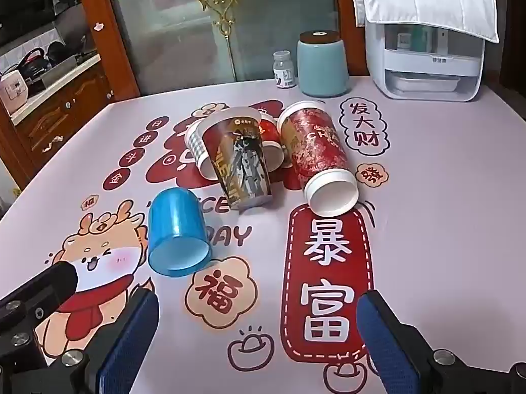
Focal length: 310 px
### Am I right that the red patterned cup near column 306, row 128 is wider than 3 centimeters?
Yep.

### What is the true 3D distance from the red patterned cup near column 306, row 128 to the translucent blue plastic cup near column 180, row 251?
~22.9 centimeters.

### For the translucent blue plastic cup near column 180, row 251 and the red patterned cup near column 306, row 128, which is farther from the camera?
The red patterned cup.

